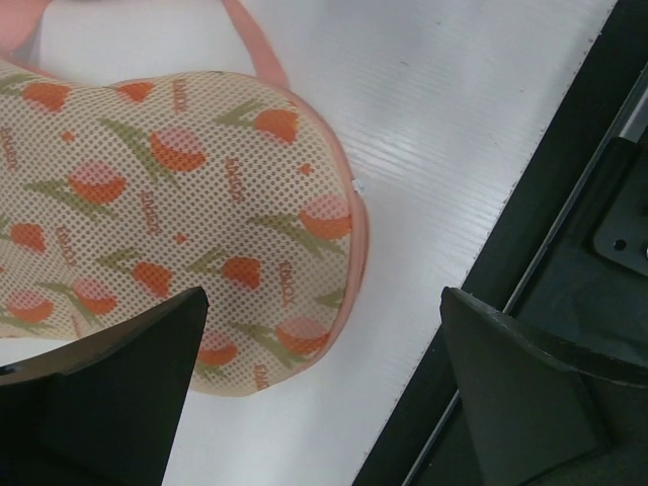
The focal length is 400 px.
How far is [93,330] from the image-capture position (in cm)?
22.5

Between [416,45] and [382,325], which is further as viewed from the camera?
[382,325]

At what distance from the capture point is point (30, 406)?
0.063 m

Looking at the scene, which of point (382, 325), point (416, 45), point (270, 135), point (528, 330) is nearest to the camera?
point (528, 330)

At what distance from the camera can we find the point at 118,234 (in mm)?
206

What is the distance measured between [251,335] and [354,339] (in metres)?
0.072

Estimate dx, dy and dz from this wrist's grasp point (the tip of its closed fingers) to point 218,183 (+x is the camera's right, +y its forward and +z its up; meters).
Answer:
(-0.052, 0.046, 0.049)

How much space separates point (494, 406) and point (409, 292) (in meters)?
0.142

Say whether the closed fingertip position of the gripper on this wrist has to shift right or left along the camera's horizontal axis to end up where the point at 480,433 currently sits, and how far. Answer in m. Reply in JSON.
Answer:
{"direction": "right", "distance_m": 0.046}

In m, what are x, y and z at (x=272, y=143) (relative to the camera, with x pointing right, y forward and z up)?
(-0.027, 0.197, 0.053)

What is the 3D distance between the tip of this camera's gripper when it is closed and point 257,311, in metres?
0.070

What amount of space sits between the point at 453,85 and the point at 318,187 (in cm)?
10.1

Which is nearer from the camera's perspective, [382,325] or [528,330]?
[528,330]

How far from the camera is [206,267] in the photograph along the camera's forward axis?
205 mm

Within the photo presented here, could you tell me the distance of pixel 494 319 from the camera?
10.9 cm

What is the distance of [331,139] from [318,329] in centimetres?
10.0

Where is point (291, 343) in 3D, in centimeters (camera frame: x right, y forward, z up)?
(-1.9, 21.3, -5.1)

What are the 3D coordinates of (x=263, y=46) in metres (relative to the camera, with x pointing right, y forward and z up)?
(-0.037, 0.231, 0.119)

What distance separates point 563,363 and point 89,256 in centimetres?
21.8

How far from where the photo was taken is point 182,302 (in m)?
0.127

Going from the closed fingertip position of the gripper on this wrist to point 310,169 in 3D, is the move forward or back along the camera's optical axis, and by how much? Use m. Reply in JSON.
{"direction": "forward", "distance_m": 0.048}

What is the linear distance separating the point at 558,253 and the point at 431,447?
14.7 cm

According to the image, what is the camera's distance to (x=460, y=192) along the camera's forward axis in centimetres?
23.2

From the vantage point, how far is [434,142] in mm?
229

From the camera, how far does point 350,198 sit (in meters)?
0.204

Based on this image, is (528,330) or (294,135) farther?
(294,135)

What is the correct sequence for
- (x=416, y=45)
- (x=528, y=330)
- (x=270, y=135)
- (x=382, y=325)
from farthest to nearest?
(x=382, y=325) > (x=416, y=45) > (x=270, y=135) > (x=528, y=330)
